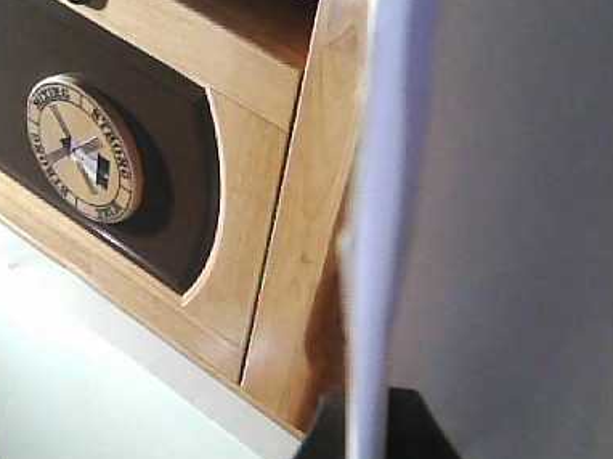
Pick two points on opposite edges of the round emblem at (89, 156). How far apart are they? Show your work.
Actual size ≈ 17.1 cm
Edges: (43, 79), (126, 217)
Size in the image = √((126 − 43)² + (217 − 79)²) = 161 px
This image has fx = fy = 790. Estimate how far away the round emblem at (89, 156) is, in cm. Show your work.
Distance from the camera = focal length × actual size / size in the image = 790 × 17.1 / 161 = 83.9 cm
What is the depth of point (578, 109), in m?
0.14
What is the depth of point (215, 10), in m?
0.72
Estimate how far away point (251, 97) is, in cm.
71.6
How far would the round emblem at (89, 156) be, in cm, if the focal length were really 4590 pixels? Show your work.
Distance from the camera = focal length × actual size / size in the image = 4590 × 17.1 / 161 = 487.5 cm
